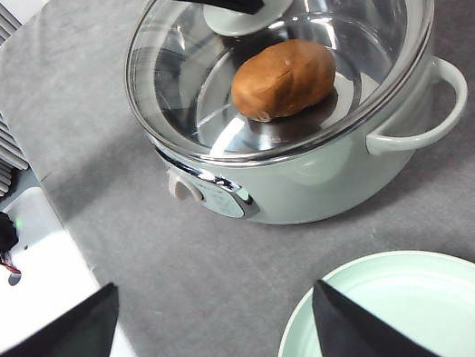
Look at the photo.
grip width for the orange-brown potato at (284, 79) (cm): 6
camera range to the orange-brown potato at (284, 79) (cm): 34
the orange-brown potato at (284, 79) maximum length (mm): 93
